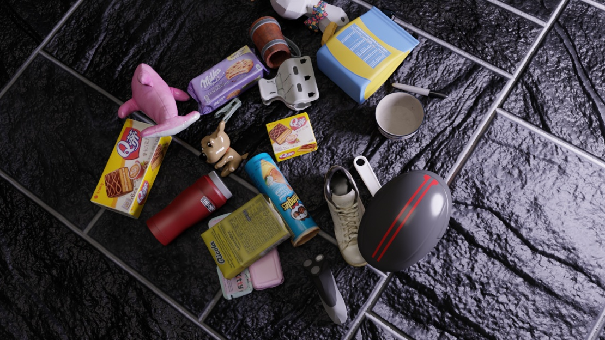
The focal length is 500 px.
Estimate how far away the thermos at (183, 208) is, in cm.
119.6
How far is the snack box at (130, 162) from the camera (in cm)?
124.5
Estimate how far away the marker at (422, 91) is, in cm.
123.6
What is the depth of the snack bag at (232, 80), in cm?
128.3
